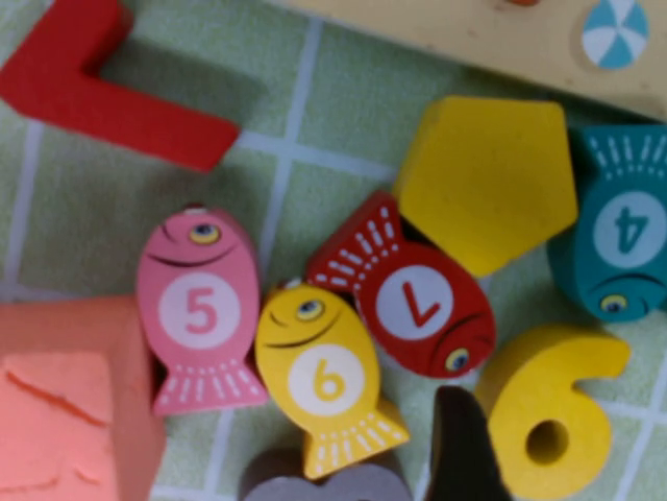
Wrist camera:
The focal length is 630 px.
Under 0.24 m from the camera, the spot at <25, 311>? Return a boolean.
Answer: True
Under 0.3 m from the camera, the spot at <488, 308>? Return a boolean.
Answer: True
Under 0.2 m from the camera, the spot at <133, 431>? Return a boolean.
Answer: True
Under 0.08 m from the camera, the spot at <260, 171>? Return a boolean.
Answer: False
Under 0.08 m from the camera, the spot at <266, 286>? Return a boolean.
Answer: False
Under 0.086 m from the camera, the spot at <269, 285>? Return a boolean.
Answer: False
